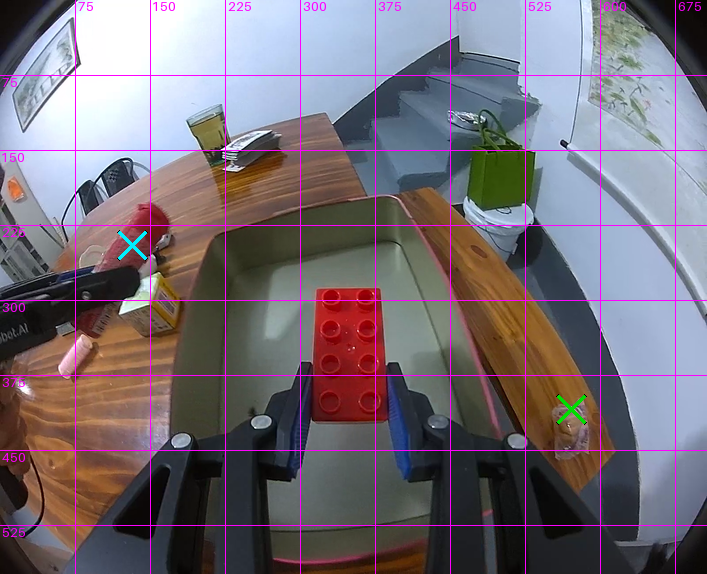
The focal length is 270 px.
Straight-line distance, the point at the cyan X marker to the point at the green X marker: 646 mm.
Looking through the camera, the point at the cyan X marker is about 117 mm away.
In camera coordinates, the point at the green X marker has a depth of 357 mm.
